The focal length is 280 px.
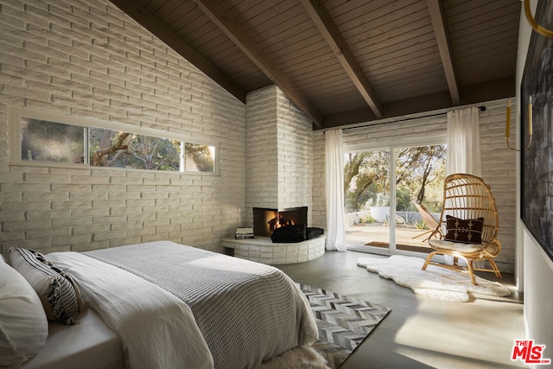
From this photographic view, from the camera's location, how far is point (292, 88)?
14.6 ft

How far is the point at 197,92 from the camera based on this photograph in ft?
13.8

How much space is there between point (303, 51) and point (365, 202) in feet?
8.87

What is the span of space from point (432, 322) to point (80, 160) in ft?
12.3

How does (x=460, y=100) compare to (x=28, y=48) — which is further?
(x=460, y=100)

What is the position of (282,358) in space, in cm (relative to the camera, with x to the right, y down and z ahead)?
(4, 105, 170)

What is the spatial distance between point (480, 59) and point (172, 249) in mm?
4097

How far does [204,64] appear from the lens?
14.1 feet

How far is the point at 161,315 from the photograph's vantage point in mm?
1238

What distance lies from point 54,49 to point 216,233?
295 cm

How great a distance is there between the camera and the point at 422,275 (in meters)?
3.39

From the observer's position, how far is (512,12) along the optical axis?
2.83 m

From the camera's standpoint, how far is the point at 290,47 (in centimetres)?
378

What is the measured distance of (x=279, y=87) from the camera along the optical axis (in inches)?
173

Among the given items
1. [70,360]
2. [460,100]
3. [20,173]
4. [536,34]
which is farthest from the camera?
[460,100]

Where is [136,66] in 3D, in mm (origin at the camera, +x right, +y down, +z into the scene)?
(-1751, -1466, 3525)

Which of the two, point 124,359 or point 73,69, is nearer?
point 124,359

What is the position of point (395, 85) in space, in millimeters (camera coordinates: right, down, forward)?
(1739, -1454, 4137)

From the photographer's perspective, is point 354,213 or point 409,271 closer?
point 409,271

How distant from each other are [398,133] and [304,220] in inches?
83.7

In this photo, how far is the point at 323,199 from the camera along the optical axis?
17.2ft

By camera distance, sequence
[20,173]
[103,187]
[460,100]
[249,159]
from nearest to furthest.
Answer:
1. [20,173]
2. [103,187]
3. [460,100]
4. [249,159]

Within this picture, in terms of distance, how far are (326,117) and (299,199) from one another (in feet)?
5.20
